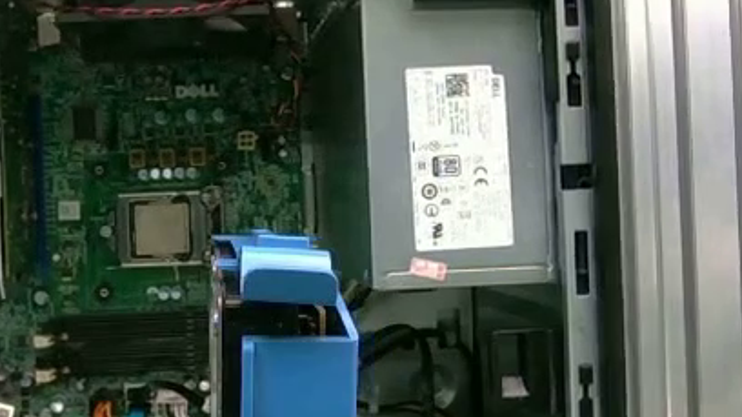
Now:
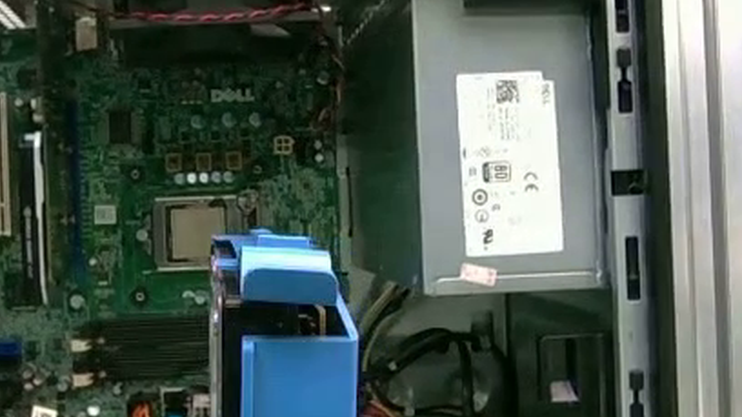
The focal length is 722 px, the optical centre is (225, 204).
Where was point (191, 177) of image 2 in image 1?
[155, 173]
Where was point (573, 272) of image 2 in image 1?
[524, 266]
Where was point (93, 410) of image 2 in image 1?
[58, 406]
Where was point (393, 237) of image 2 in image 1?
[349, 232]
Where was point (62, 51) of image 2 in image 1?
[25, 47]
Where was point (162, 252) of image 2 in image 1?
[126, 248]
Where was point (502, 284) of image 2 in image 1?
[453, 279]
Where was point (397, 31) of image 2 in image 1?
[350, 26]
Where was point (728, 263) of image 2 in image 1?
[696, 259]
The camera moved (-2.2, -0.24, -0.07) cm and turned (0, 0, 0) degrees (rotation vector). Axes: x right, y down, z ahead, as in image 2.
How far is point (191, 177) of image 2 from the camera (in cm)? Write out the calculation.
Match in image 1: (155, 173)
Lens distortion: small
Without the rotation = (155, 173) rotated by (0, 0, 0) degrees = (155, 173)
Parallax in x = 155 − 191 = -36 px
Pixels from centre = 155 − 225 = -70 px
Depth = (focal length × move right − pixels from centre × move ahead) / parallax = (722 × (-2.2) − (-70) × (-0.07)) / (-36) = (-1588.4 − 4.9) / (-36) = -1593.3 / (-36) = 44.3 cm
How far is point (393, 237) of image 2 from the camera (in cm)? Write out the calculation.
Match in image 1: (349, 232)
Lens distortion: small
Without the rotation = (349, 232) rotated by (0, 0, 0) degrees = (349, 232)
Parallax in x = 349 − 393 = -44 px
Pixels from centre = 349 − 225 = 124 px
Depth = (focal length × move right − pixels from centre × move ahead) / parallax = (722 × (-2.2) − 124 × (-0.07)) / (-44) = (-1588.4 − (-8.68)) / (-44) = -1579.72 / (-44) = 35.9 cm
